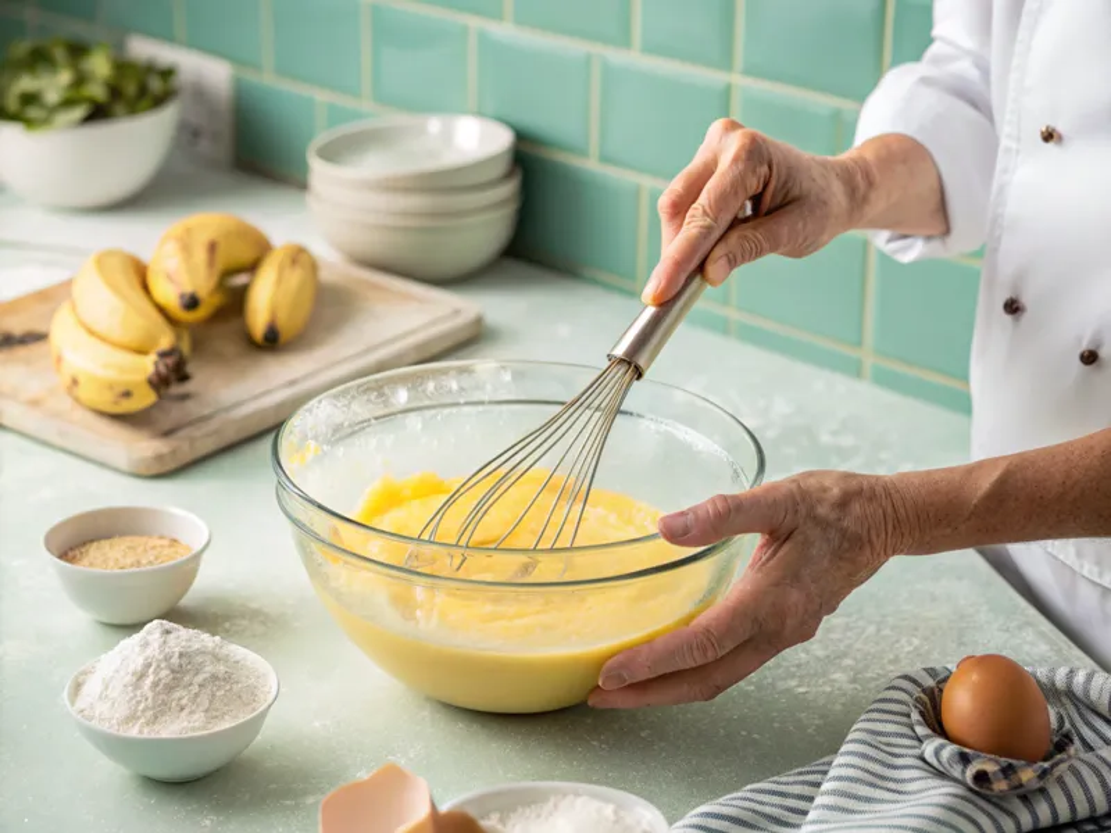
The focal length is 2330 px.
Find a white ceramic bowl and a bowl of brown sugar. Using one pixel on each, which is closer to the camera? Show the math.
White ceramic bowl: at (172, 749), depth ≈ 113.3 cm
Bowl of brown sugar: at (127, 560), depth ≈ 130.1 cm
Comparison: 113.3 < 130.1
Answer: white ceramic bowl
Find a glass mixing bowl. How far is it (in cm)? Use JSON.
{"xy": [503, 590], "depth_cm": 115.2}
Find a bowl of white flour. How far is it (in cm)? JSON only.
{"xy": [172, 703], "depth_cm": 114.7}
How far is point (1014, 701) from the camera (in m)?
1.108
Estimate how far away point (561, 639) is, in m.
1.167
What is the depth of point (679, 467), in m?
1.355
